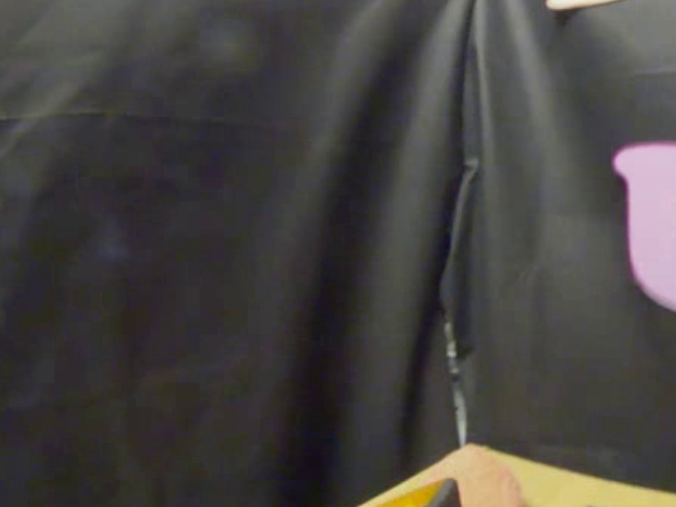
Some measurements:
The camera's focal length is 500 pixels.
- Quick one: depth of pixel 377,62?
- 83.1 centimetres.
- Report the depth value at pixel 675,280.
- 57.0 centimetres.
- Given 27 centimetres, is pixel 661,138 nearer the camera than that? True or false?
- False.
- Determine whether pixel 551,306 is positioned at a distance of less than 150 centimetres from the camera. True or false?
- True.
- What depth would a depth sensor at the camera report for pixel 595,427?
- 66.0 centimetres.
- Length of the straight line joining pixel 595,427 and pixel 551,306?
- 24.0 centimetres.
